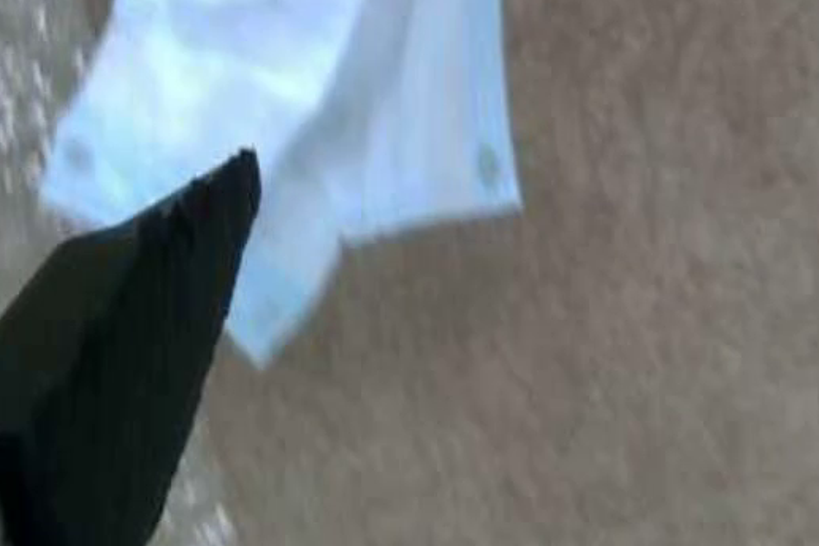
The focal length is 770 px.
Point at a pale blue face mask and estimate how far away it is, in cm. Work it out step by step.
Pixel: (309, 19)
Endpoints: (107, 28), (502, 76)
Apparent span = √((502 − 107)² + (76 − 28)²) = 398 px
Actual span ≈ 10.4 cm
Distance from the camera = focal length × actual span ÷ apparent span = 770 × 10.4 ÷ 398 = 20.1 cm
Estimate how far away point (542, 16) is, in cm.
28.3
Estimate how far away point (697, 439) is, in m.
0.324
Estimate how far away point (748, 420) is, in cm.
33.2
